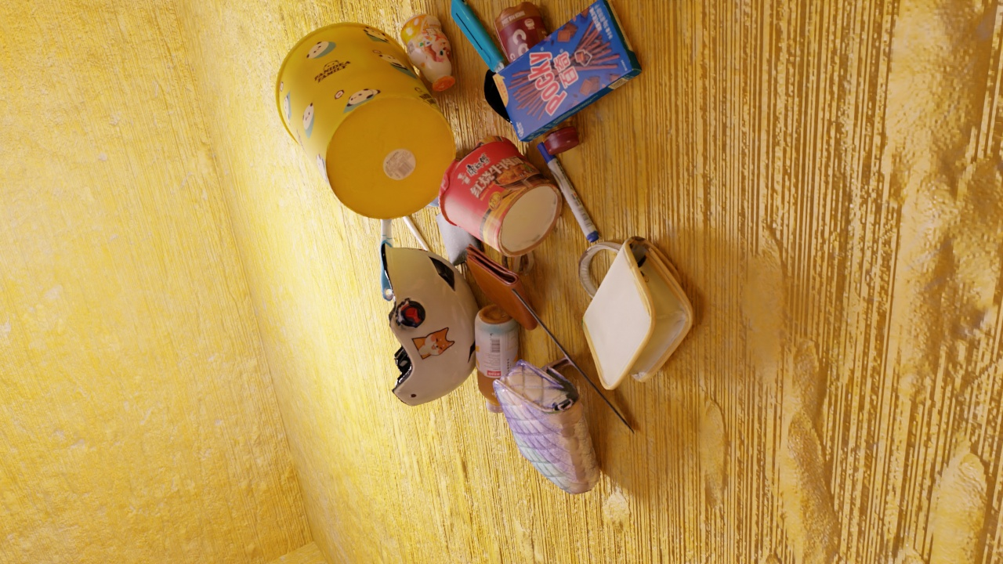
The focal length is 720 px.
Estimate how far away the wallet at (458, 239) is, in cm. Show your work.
Edge pixels: (440, 212), (475, 247)
Physical span ≈ 8.2 cm
Apparent span = sqrt((475 - 440)^2 + (247 - 212)^2) = 49 px
Depth = focal length * physical span / apparent span = 720 * 8.2 / 49 = 120.5 cm
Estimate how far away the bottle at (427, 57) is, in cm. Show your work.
Edge pixels: (413, 16), (447, 89)
Physical span ≈ 11.8 cm
Apparent span = sqrt((447 - 413)^2 + (89 - 16)^2) = 81 px
Depth = focal length * physical span / apparent span = 720 * 11.8 / 81 = 104.9 cm
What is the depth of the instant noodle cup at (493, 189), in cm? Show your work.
Edge pixels: (455, 160), (539, 244)
Physical span ≈ 15.5 cm
Apparent span = sqrt((539 - 455)^2 + (244 - 160)^2) = 119 px
Depth = focal length * physical span / apparent span = 720 * 15.5 / 119 = 93.8 cm
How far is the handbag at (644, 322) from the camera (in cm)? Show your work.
Edge pixels: (636, 236), (636, 381)
Physical span ≈ 17.1 cm
Apparent span = 381 - 236 = 145 px
Depth = focal length * physical span / apparent span = 720 * 17.1 / 145 = 84.9 cm
